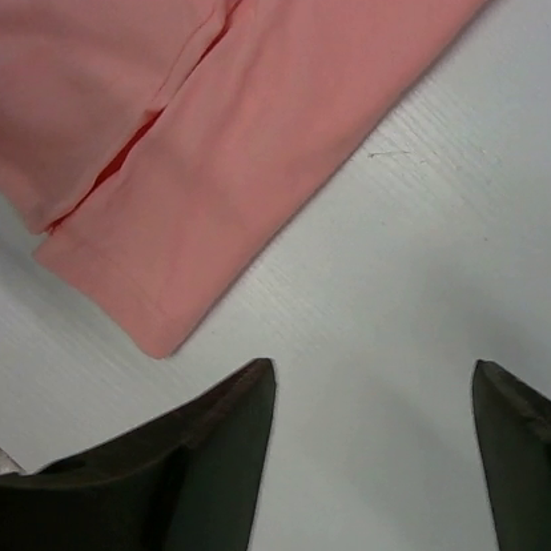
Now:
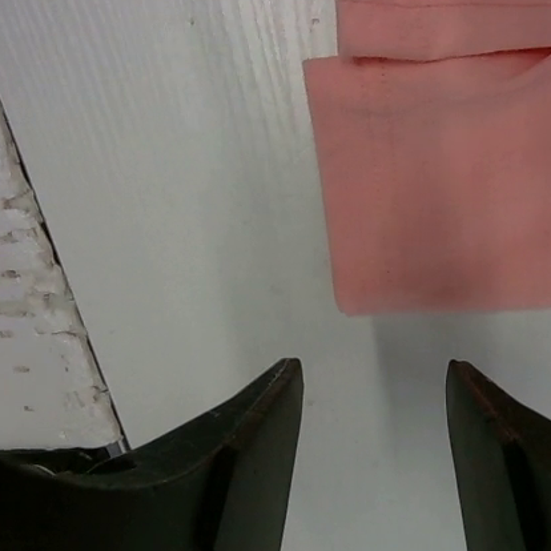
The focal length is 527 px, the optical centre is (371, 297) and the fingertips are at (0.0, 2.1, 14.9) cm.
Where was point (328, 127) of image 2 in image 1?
[61, 269]
